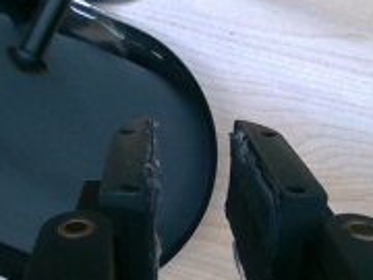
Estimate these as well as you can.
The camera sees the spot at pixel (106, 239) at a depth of 0.070 m.
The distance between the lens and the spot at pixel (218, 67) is 0.280 m.
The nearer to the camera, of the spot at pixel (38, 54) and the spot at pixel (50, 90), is the spot at pixel (38, 54).
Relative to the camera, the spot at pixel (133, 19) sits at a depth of 0.281 m.
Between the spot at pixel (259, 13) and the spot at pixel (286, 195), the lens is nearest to the spot at pixel (286, 195).
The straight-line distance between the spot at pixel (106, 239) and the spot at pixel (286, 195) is 0.030 m.
